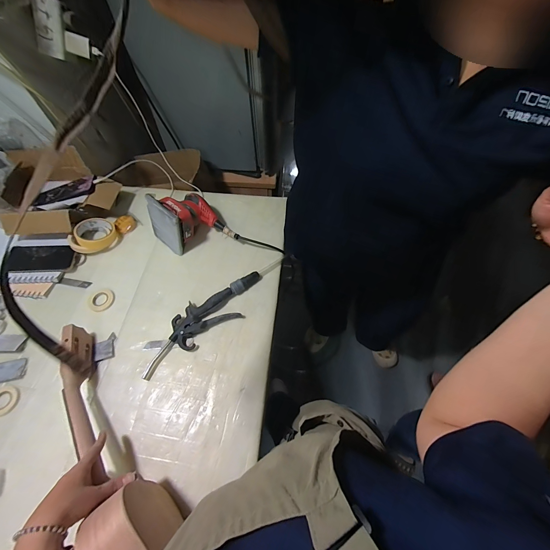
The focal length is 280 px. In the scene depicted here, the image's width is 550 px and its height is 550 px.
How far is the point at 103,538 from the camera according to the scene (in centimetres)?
32.9

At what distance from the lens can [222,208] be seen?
802 millimetres

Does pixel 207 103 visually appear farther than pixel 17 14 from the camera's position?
Yes

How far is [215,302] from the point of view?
62.5 cm

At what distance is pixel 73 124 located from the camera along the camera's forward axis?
0.811 ft

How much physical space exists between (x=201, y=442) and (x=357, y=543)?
1.388 feet

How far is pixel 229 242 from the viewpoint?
73.5 cm

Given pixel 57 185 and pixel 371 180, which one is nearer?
pixel 371 180

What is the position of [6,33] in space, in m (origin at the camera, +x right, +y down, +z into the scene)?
(-0.537, -0.483, 0.559)

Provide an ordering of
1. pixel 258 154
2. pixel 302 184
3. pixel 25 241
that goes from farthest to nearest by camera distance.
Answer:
pixel 258 154 > pixel 25 241 > pixel 302 184

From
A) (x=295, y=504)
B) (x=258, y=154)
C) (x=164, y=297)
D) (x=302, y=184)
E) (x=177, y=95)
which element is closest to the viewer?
(x=295, y=504)

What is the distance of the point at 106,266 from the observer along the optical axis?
0.702 meters

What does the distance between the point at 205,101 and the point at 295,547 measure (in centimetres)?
96.5

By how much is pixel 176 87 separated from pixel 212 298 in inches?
25.03

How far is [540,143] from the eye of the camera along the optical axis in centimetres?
32.6

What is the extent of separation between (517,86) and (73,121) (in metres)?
0.444

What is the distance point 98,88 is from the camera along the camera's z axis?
0.254 meters

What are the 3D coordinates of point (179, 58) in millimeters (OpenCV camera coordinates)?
(-250, -567, 732)

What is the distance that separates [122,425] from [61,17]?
851 millimetres

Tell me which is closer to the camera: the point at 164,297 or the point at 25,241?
the point at 164,297

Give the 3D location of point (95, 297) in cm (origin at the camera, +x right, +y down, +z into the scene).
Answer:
(-41.7, 5.2, 65.1)

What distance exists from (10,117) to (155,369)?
69.0cm

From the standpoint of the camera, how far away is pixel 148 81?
0.781 metres
